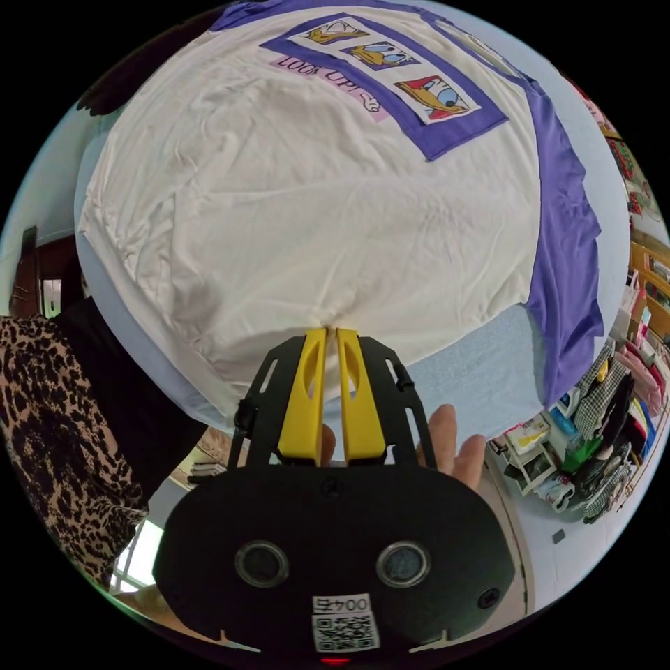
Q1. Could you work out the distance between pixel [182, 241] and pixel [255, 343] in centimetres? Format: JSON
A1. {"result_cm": 14.1}

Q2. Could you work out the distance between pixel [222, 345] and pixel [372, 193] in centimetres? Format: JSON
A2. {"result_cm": 22.6}

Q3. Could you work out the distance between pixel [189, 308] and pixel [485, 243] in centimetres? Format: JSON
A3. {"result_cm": 33.1}

